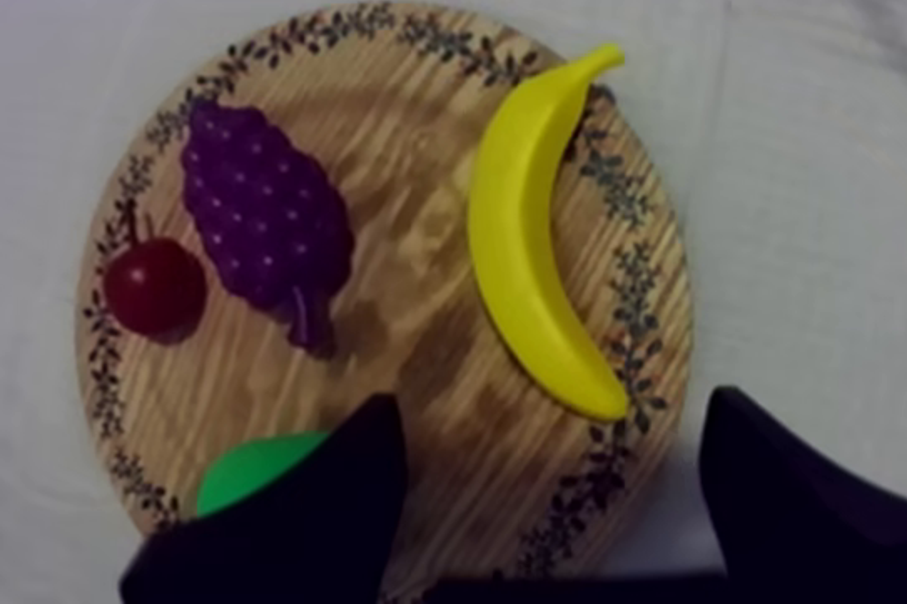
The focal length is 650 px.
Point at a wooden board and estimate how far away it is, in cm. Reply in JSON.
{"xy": [435, 429], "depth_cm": 29.3}
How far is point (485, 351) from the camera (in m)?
0.30
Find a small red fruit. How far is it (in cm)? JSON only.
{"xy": [149, 289], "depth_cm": 26.9}
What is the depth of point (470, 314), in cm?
30.0
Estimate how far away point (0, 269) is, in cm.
31.8
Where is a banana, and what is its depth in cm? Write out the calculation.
Position in the image: (533, 227)
Opposite edges: (544, 71), (549, 393)
Apparent span = √((549 − 544)² + (393 − 71)²) = 322 px
Actual span ≈ 13.9 cm
Distance from the camera = focal length × actual span ÷ apparent span = 650 × 13.9 ÷ 322 = 28.1 cm
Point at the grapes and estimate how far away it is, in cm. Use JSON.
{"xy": [259, 211], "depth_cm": 25.6}
